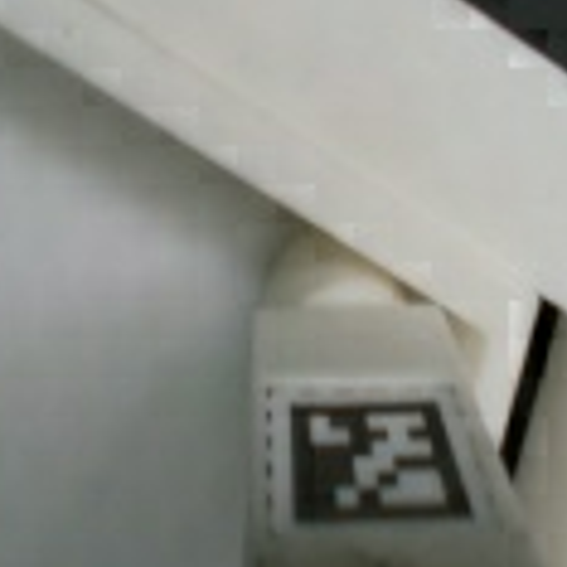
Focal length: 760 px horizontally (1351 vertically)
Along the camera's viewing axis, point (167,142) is 14.9 centimetres out.
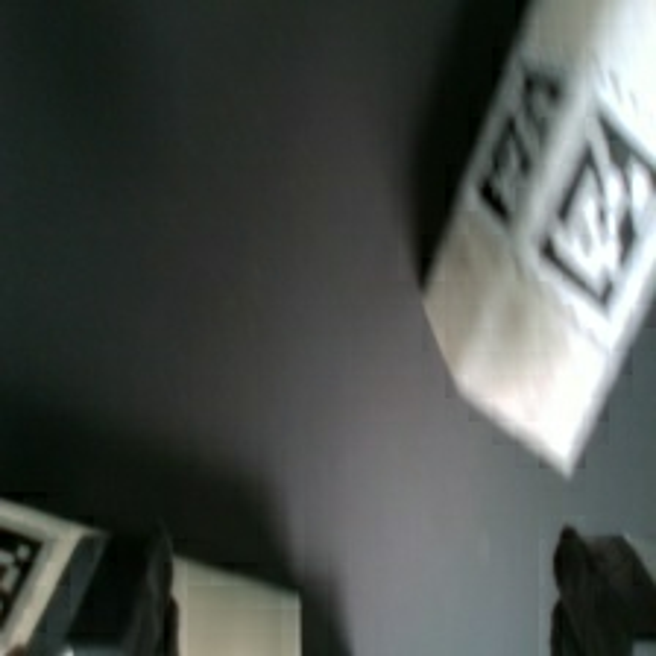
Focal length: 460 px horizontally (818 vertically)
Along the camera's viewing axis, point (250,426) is 13.1 centimetres out.
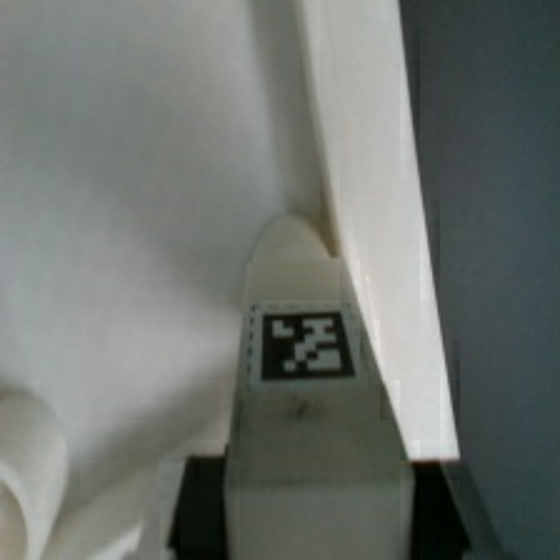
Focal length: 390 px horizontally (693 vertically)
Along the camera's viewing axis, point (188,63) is 14.3 centimetres out.
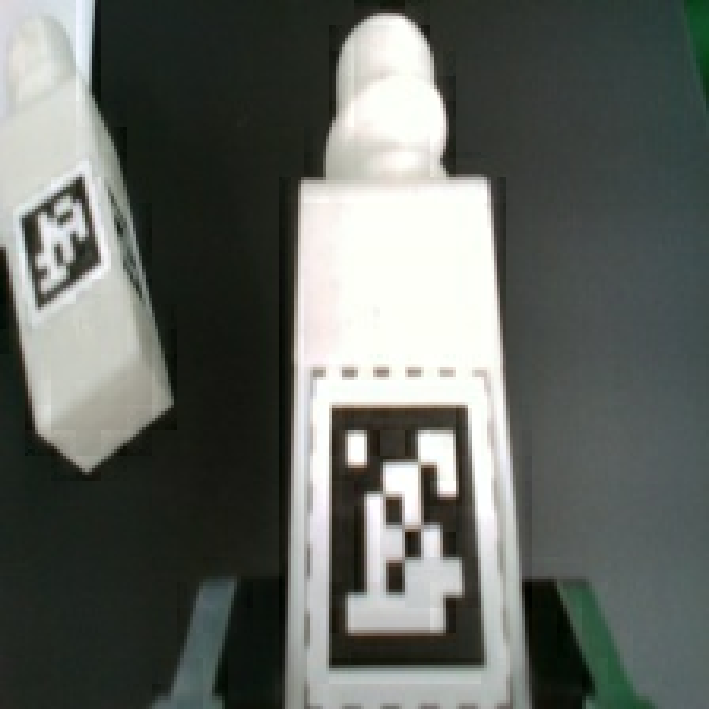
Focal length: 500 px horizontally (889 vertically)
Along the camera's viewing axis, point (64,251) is 15.0 centimetres out.
